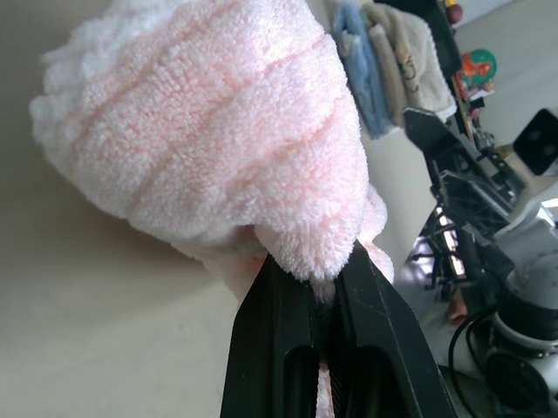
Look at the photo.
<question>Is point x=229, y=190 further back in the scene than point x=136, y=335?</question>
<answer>No.</answer>
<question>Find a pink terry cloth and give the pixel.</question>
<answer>x=210, y=131</answer>
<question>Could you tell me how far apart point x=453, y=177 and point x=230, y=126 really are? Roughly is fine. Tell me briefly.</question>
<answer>Around 19 cm, point to point.</answer>
